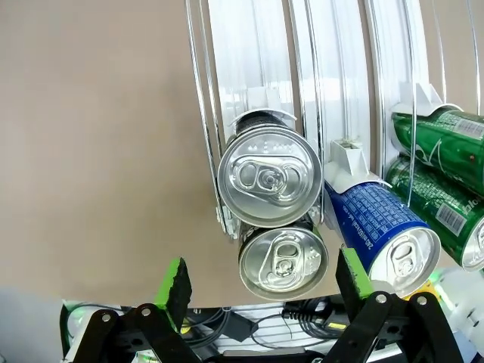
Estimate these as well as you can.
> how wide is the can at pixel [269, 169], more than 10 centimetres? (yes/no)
No.
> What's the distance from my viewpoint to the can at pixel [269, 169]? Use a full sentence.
The can at pixel [269, 169] has a depth from the camera of 13.1 centimetres.
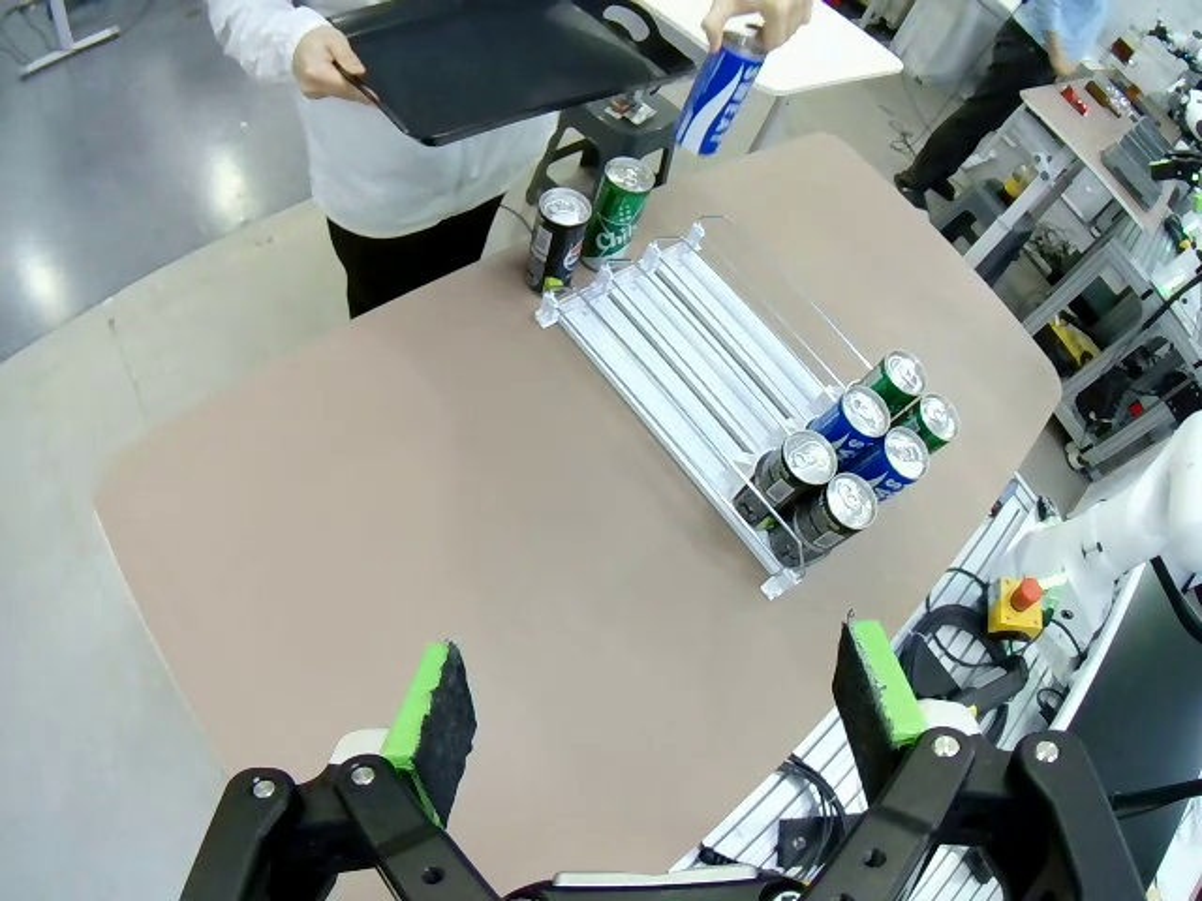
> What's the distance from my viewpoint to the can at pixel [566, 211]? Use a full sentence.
The can at pixel [566, 211] has a depth from the camera of 63.4 centimetres.
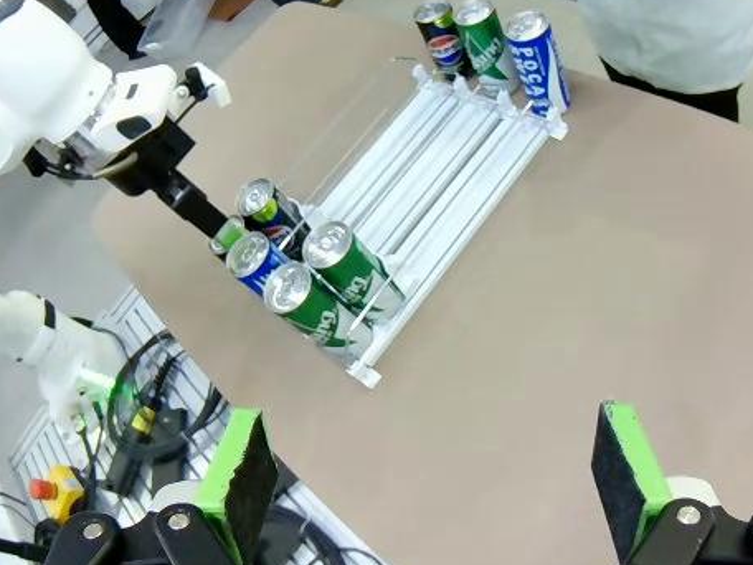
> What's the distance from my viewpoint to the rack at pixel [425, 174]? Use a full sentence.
The rack at pixel [425, 174] has a depth from the camera of 74.1 centimetres.
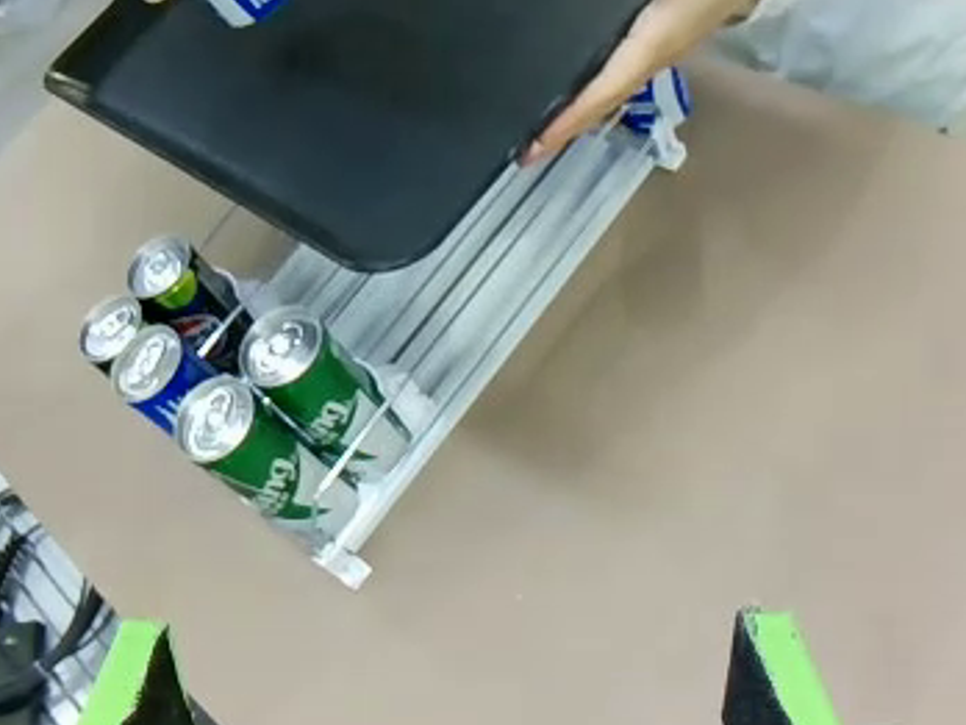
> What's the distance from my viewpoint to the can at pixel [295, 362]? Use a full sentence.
The can at pixel [295, 362] has a depth from the camera of 53.7 centimetres.
